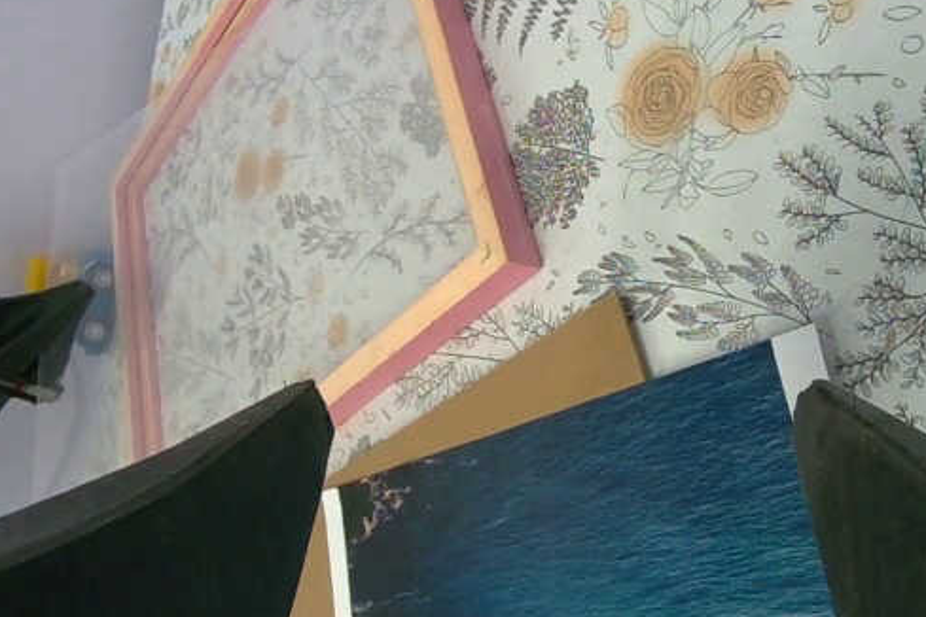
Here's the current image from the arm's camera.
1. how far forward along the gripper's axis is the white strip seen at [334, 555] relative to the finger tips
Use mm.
90
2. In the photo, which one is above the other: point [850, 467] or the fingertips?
the fingertips
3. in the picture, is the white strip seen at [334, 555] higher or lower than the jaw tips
lower
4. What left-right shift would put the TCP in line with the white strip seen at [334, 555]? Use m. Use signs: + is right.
-0.119
